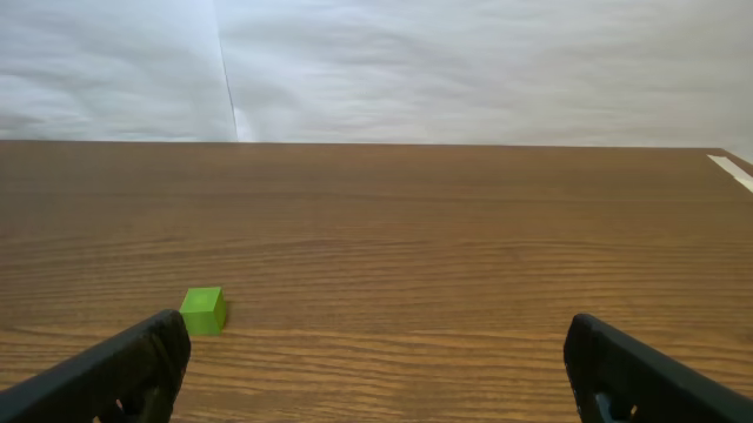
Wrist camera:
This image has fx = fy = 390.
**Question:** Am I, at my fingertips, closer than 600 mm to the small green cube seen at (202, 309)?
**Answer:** yes

